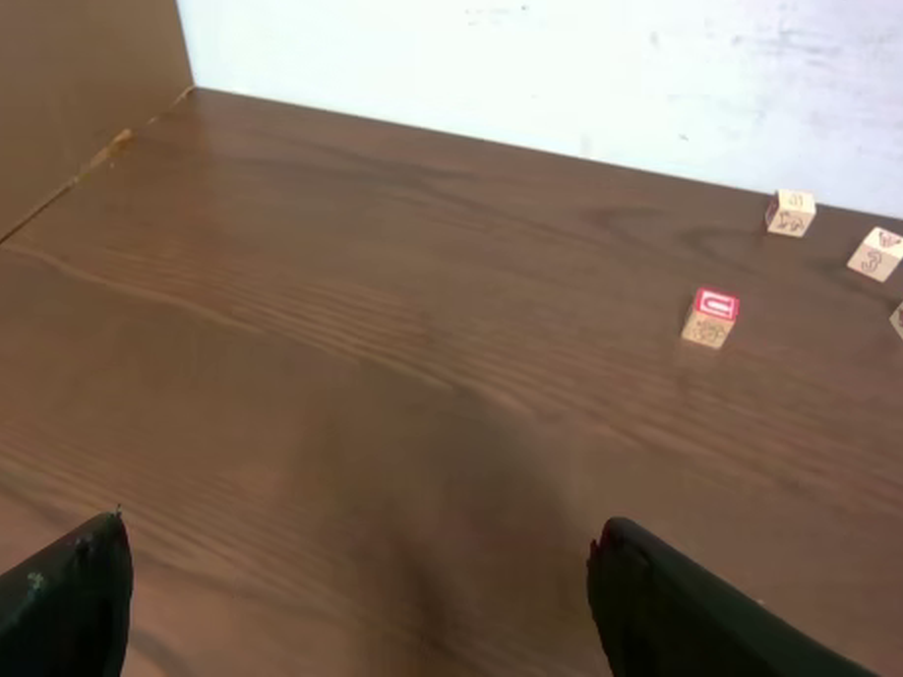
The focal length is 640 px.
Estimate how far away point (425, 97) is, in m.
0.70
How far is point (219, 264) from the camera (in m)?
0.57
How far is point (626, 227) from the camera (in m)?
0.60
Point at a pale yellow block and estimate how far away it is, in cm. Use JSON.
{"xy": [884, 246], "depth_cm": 52.6}
